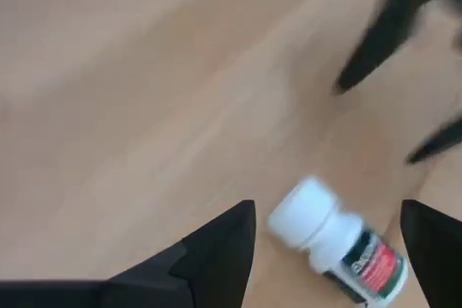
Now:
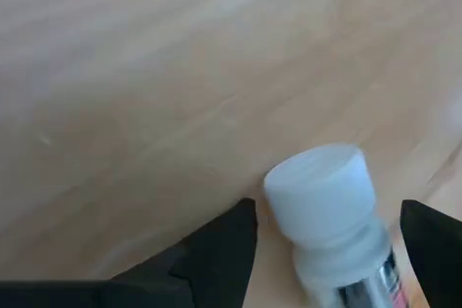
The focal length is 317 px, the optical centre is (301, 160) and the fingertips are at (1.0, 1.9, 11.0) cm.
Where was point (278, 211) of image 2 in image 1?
[276, 229]
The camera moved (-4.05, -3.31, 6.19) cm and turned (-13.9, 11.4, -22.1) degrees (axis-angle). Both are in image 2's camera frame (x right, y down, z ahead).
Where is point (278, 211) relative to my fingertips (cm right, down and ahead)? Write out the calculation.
Same point in image 1: (276, 229)
Lens distortion: small
Corrected for the turn = (276, 229) rotated by (13.9, -11.4, 22.1) degrees = (203, 127)
Disparity in y = 127 - 211 = -84 px
Pixels from centre = 127 - 160 = -33 px
Depth = (focal length * move down - pixels from centre * move ahead) / disparity = (317 * (-3.31) - (-33) * 6.19) / (-84) = (-1049.27 - (-204.27)) / (-84) = -845 / (-84) = 10.1 cm
Right of the camera = (x - centre x) * depth / focal length = (278 - 301) * 10.1 / 317 = -0.7 cm
Down from the camera = (y - centre y) * depth / focal length = (211 - 160) * 10.1 / 317 = 1.6 cm
Offset = (right, down, depth) - fingertips = (-0.7, 1.6, 10.1) - (1.0, 1.9, 11.0) = (-1.7, -0.3, -0.9) cm
Between the fingers? yes
